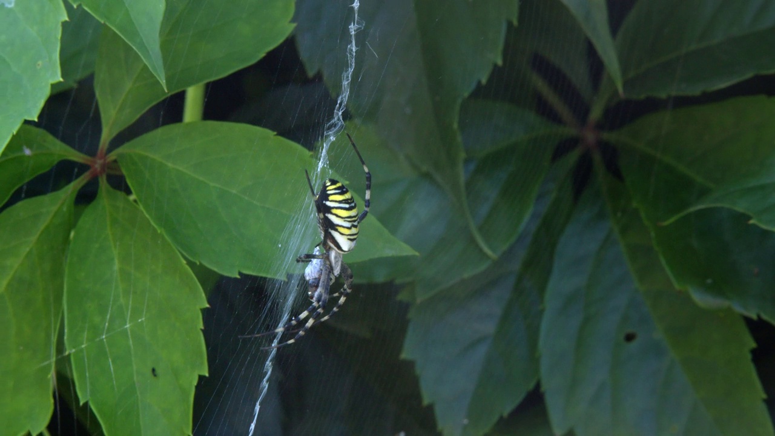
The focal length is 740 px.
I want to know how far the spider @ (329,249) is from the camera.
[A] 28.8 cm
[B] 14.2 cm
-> [B] 14.2 cm
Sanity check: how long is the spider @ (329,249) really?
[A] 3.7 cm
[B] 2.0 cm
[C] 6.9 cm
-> [A] 3.7 cm
